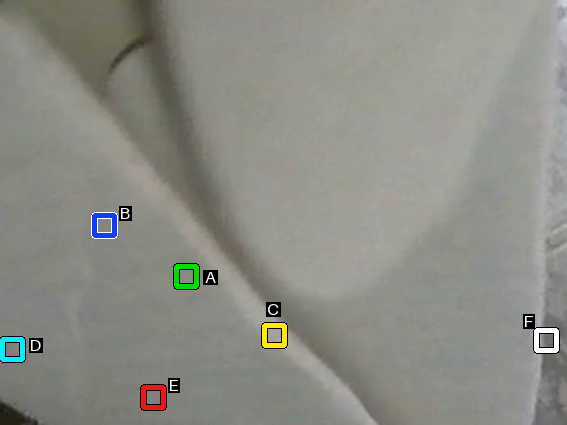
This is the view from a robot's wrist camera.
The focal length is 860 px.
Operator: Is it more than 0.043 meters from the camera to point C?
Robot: yes
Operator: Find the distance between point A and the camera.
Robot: ~0.069 meters
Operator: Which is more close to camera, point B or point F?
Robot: point B
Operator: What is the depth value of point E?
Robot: ~0.086 meters
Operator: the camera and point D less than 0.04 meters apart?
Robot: no
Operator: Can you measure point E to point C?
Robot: ~0.017 meters
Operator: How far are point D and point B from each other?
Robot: ~0.022 meters
